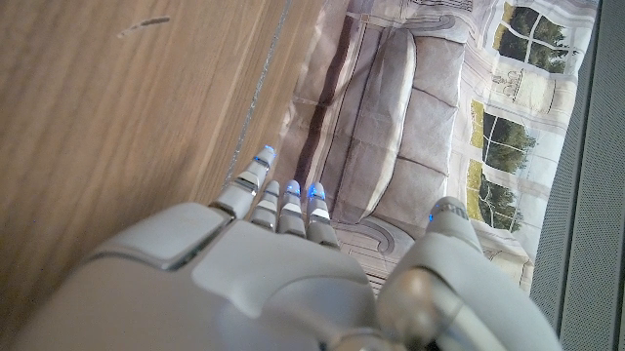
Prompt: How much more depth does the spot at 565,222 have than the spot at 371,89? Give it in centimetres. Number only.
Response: 59.1

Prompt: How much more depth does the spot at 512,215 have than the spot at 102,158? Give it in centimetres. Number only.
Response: 53.6

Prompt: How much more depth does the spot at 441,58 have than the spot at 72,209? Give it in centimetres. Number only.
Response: 49.8

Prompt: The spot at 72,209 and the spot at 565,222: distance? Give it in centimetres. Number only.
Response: 182.1

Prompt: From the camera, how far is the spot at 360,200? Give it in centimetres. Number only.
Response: 53.8

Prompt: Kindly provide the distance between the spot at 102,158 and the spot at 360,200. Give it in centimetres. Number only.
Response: 47.9

